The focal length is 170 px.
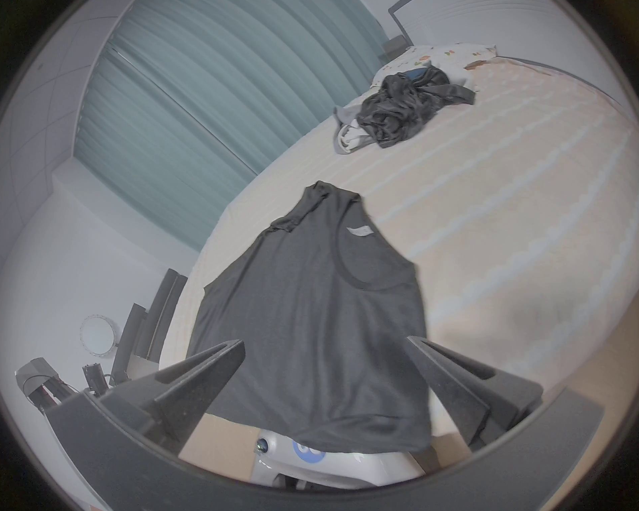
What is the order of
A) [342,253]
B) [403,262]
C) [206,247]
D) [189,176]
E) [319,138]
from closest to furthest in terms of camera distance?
1. [403,262]
2. [342,253]
3. [319,138]
4. [206,247]
5. [189,176]

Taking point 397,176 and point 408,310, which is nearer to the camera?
point 408,310

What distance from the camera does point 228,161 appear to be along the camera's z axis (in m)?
1.461

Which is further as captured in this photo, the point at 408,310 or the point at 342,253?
the point at 342,253

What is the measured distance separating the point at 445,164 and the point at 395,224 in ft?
0.445

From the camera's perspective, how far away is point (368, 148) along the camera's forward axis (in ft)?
1.280

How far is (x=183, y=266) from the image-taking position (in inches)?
83.21

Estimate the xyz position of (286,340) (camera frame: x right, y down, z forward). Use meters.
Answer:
(-0.047, 0.121, 0.230)

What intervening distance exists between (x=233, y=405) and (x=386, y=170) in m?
0.505

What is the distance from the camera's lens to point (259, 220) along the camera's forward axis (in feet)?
1.912

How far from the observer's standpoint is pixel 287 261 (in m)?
0.334

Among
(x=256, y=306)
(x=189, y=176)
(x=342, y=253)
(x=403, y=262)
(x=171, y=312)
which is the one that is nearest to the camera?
(x=403, y=262)

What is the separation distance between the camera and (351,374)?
15.2 cm

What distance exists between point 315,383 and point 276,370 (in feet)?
0.232

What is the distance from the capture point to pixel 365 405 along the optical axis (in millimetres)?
125

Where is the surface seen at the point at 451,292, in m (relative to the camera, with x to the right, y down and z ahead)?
(0.125, 0.035, 0.139)

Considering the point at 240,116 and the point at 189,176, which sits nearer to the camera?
the point at 240,116

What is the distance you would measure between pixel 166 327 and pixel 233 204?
1.760 metres

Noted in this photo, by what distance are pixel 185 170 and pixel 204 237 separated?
1002 mm

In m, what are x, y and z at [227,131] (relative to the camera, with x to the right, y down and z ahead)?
(-0.836, -1.120, 1.249)

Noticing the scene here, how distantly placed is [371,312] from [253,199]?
2.841ft

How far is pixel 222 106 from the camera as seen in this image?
1.075 m

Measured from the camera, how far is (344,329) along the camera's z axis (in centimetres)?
18.8
